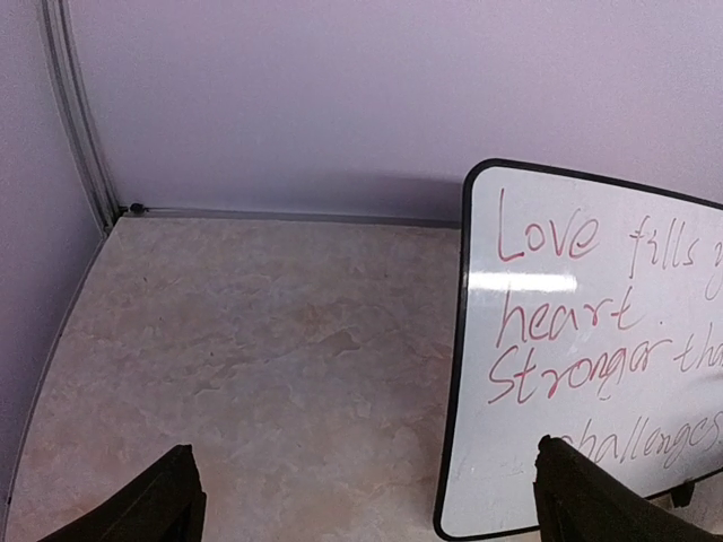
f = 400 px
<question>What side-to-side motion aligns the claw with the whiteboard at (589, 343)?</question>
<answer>17 centimeters right</answer>
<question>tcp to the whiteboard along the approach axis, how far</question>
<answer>15 centimeters</answer>
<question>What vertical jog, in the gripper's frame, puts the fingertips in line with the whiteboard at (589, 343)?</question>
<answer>8 centimeters down</answer>
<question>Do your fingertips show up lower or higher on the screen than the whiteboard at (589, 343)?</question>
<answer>lower</answer>
